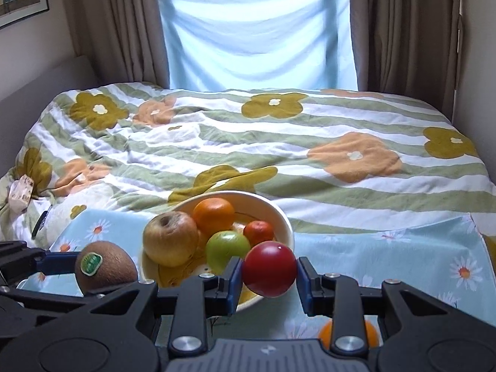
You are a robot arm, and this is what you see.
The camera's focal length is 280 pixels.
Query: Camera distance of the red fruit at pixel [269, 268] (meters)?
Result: About 0.132 m
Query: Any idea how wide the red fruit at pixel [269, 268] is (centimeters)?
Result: About 2.8 cm
